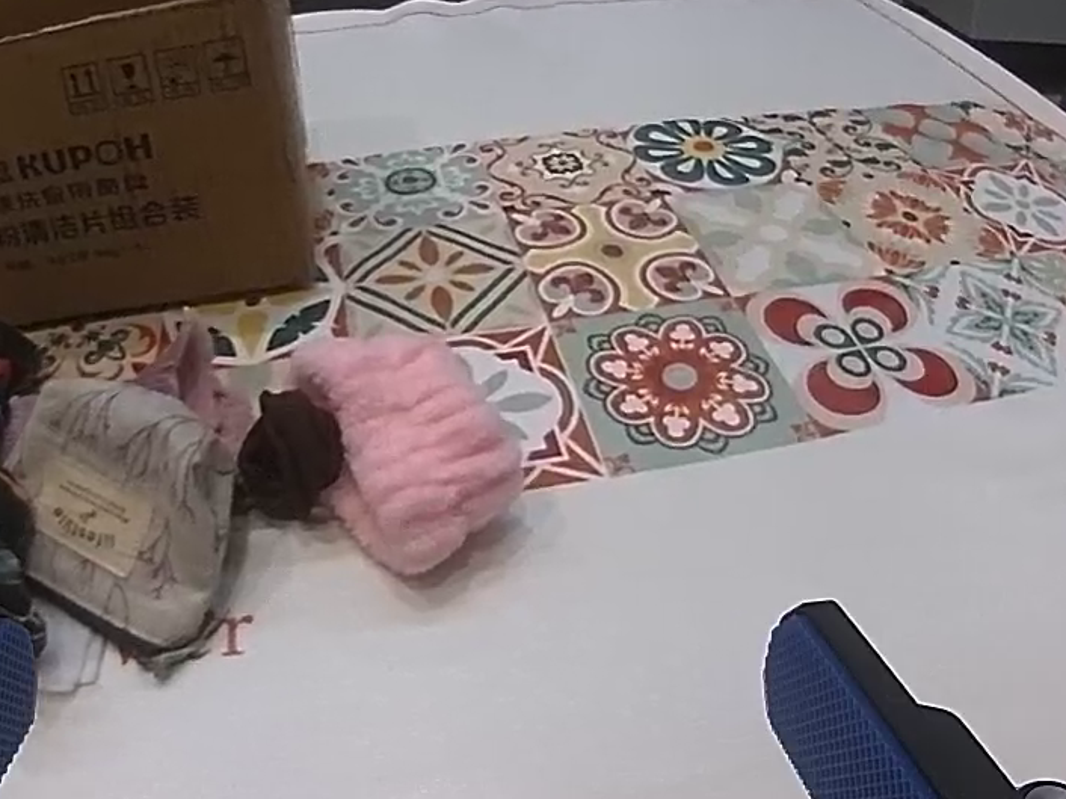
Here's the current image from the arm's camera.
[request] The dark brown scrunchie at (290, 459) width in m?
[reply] 0.04 metres
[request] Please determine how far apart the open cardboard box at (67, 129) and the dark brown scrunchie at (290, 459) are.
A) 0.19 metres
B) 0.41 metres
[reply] A) 0.19 metres
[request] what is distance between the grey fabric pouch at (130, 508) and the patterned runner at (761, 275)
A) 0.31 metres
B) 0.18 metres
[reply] A) 0.31 metres
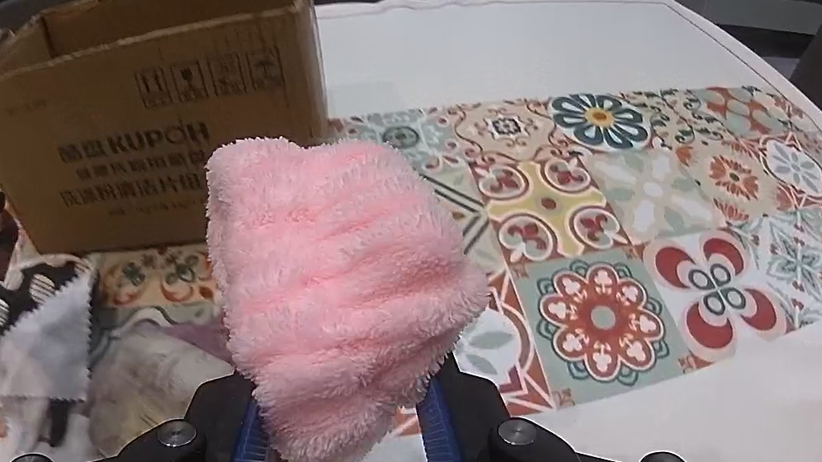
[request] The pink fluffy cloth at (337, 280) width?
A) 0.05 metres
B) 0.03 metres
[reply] A) 0.05 metres
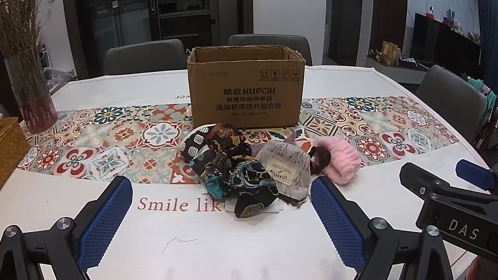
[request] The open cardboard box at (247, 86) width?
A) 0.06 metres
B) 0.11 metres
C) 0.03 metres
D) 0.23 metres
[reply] D) 0.23 metres
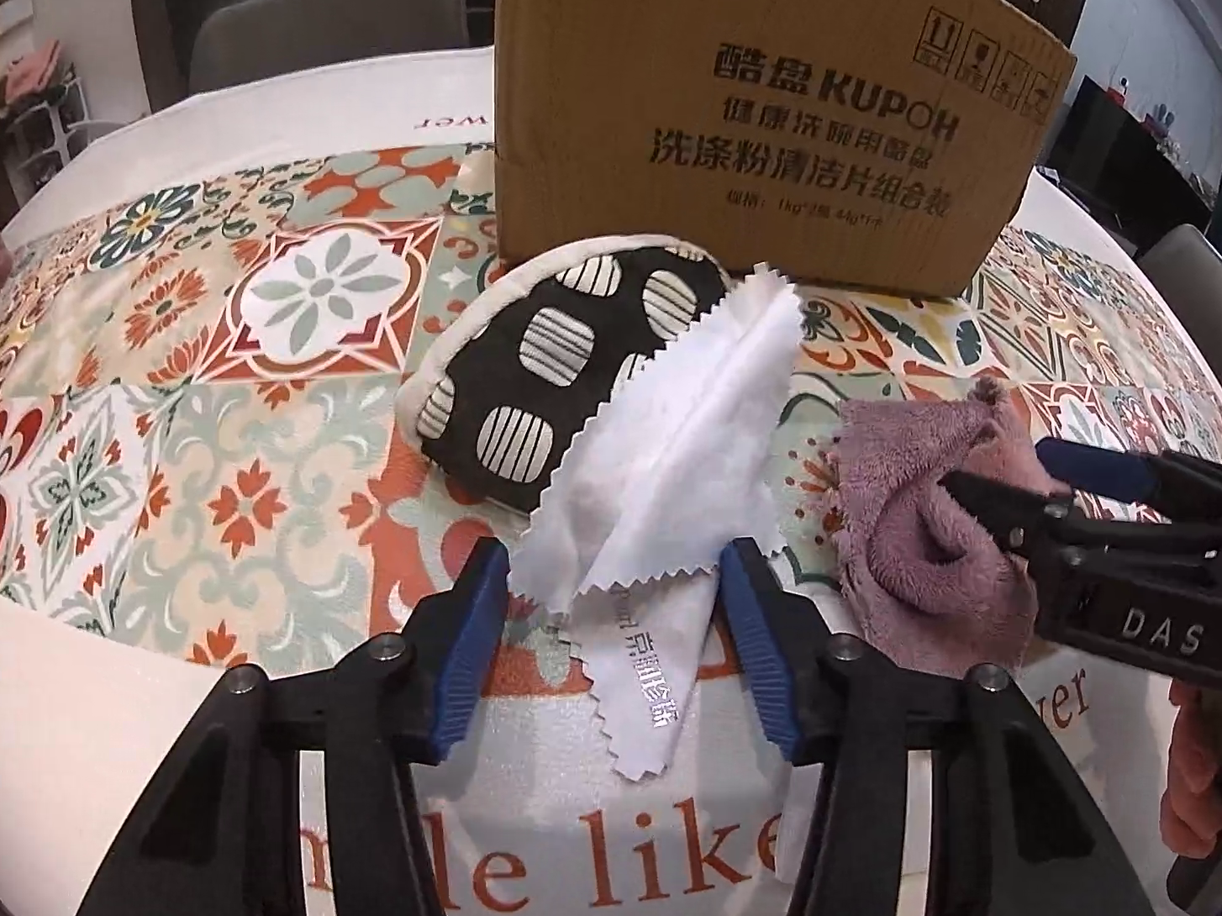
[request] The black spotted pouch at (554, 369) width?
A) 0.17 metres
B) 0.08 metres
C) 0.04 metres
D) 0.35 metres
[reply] C) 0.04 metres
